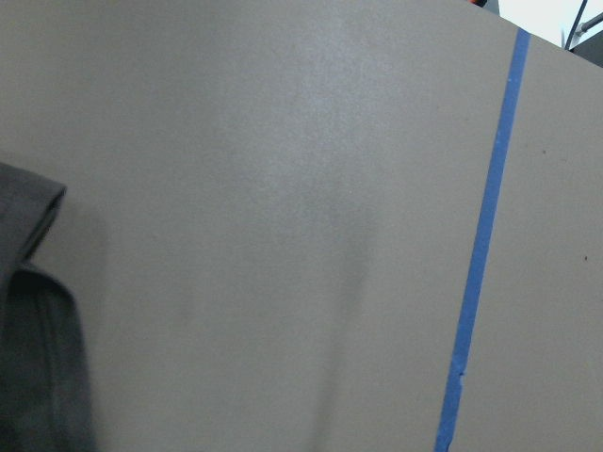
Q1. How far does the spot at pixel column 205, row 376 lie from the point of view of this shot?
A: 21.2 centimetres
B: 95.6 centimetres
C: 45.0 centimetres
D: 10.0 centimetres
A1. A

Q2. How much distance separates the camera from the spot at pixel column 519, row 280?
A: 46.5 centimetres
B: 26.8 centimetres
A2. B

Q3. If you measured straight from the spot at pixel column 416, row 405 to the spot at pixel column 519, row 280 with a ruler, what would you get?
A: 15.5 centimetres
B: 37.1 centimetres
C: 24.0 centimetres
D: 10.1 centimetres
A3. D

